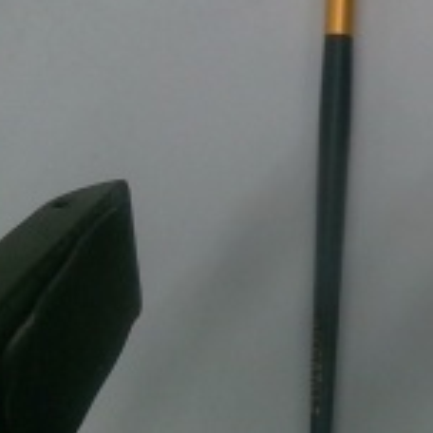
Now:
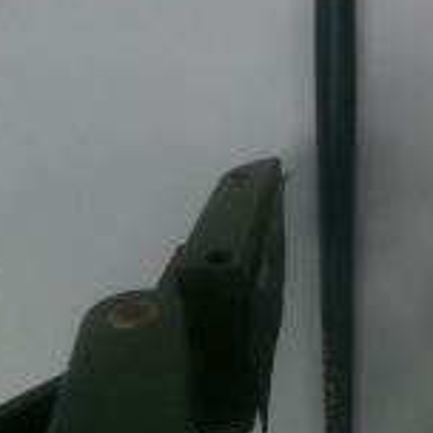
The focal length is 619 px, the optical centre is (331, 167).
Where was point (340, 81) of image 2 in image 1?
[333, 127]
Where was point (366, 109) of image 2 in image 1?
[351, 151]
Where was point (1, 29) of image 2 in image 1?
[79, 74]
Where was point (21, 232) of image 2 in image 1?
hidden
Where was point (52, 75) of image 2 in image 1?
[114, 110]
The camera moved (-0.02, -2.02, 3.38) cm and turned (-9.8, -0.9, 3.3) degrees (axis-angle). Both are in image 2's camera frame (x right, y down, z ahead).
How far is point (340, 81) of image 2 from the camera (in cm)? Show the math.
Match in image 1: (333, 127)
Lens distortion: small
Without the rotation = (333, 127) rotated by (9.8, 0.9, -3.3) degrees = (337, 18)
Disparity in y = 18 − 81 = -63 px
Pixels from centre = 18 − 167 = -149 px
Depth = (focal length × move down − pixels from centre × move ahead) / disparity = (619 × (-2.02) − (-149) × 3.38) / (-63) = (-1250.38 − (-503.62)) / (-63) = -746.76 / (-63) = 11.9 cm
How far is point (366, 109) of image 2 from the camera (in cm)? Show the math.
Match in image 1: (351, 151)
Lens distortion: small
Without the rotation = (351, 151) rotated by (9.8, 0.9, -3.3) degrees = (357, 42)
Disparity in y = 42 − 109 = -67 px
Pixels from centre = 42 − 167 = -125 px
Depth = (focal length × move down − pixels from centre × move ahead) / disparity = (619 × (-2.02) − (-125) × 3.38) / (-67) = (-1250.38 − (-422.5)) / (-67) = -827.88 / (-67) = 12.4 cm
